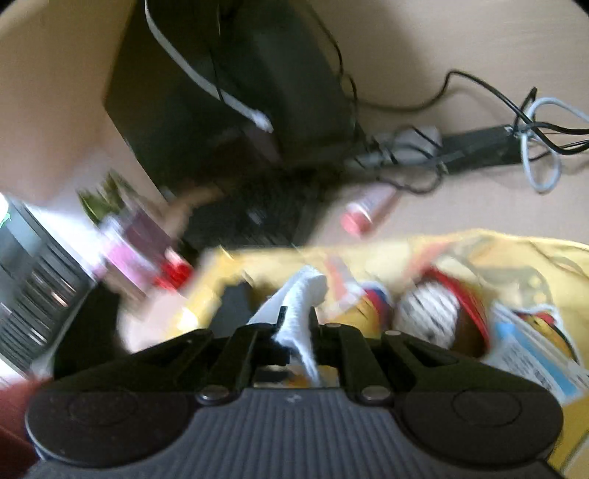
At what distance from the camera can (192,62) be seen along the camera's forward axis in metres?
0.32

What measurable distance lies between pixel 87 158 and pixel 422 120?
1440 mm

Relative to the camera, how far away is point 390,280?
0.890 ft

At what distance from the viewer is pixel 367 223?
0.33m

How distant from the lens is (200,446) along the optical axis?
3.7 cm

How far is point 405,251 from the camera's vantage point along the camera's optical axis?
28.1cm

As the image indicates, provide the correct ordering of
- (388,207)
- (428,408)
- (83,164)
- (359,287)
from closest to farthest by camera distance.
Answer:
(428,408)
(359,287)
(388,207)
(83,164)

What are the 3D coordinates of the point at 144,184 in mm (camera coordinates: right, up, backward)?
(-683, 293, -1101)

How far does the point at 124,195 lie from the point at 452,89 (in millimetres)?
1190

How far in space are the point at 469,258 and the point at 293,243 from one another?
0.768ft

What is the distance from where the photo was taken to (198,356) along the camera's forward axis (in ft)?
0.25

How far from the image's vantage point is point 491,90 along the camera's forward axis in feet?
0.65

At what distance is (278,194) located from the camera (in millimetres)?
445

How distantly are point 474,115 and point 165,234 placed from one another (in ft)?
2.52

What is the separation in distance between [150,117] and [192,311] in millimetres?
436

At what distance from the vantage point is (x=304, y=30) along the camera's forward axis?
8.56 inches

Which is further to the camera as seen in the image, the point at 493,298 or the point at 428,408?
the point at 493,298

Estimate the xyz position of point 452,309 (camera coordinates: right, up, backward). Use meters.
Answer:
(0.098, -0.038, -0.147)

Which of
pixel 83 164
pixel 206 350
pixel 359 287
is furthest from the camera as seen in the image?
pixel 83 164

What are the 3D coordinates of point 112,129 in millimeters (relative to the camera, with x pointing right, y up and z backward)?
(-772, 508, -896)

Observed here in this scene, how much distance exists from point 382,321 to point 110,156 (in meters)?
1.43

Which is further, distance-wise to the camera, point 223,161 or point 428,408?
point 223,161

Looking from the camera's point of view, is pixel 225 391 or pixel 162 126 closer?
pixel 225 391
